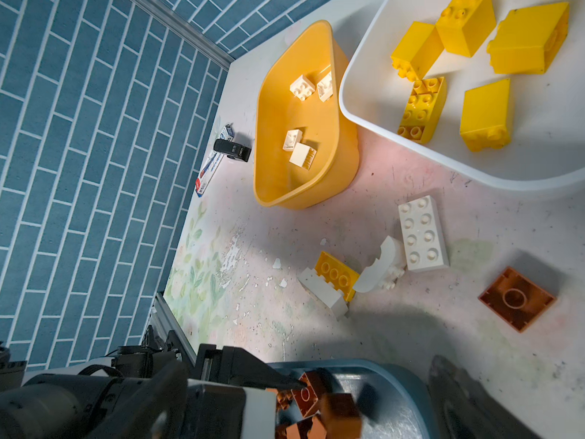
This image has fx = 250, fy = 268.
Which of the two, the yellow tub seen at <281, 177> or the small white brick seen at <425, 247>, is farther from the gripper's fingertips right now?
the yellow tub
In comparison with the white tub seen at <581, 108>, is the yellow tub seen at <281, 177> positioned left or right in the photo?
left
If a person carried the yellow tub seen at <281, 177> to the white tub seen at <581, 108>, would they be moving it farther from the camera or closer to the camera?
closer
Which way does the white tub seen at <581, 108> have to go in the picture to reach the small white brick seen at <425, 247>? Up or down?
down
